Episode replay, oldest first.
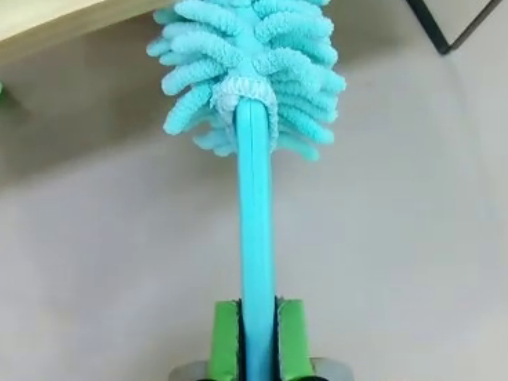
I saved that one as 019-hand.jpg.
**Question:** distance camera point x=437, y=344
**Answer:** That's 0.289 metres.

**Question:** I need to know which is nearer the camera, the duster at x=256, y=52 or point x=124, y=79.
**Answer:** The duster at x=256, y=52 sits closer.

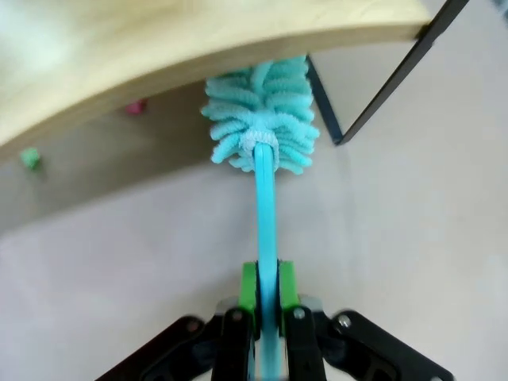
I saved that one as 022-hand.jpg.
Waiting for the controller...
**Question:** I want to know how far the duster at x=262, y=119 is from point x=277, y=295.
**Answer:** 0.089 metres or so.

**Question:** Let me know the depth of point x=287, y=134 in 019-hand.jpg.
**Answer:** 0.175 metres, roughly.

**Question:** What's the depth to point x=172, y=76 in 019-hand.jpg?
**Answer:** I'd estimate 0.154 metres.

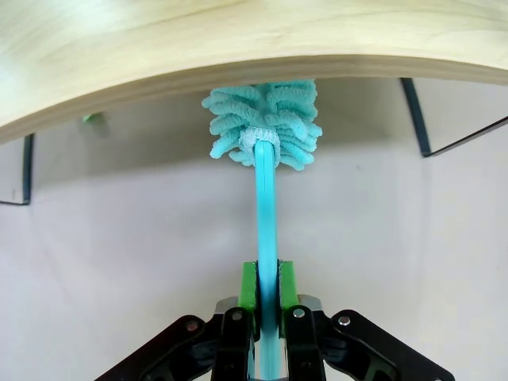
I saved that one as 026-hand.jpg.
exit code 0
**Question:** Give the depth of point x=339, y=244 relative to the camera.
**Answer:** The camera is 0.220 metres from point x=339, y=244.

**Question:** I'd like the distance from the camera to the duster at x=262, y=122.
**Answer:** Estimated at 0.150 metres.

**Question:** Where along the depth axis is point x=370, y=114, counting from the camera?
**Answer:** Depth: 0.232 metres.

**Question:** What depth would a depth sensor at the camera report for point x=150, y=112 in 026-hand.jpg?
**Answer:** The camera is 0.239 metres from point x=150, y=112 in 026-hand.jpg.

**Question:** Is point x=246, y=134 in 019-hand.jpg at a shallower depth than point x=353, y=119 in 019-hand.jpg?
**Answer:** Yes.

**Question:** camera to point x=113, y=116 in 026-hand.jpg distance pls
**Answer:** About 0.240 metres from the camera.

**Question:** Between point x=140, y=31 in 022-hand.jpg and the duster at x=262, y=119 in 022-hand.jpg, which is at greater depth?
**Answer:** It would be the duster at x=262, y=119 in 022-hand.jpg.

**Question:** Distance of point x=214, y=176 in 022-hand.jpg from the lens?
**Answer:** 0.239 metres from the camera.

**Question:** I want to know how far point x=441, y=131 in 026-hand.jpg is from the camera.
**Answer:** 0.228 metres or so.

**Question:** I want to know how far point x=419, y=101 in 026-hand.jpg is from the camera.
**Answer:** That's 0.232 metres.

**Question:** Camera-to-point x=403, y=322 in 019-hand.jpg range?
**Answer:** It's about 0.290 metres away.

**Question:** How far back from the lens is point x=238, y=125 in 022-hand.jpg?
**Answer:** The camera is 0.150 metres from point x=238, y=125 in 022-hand.jpg.

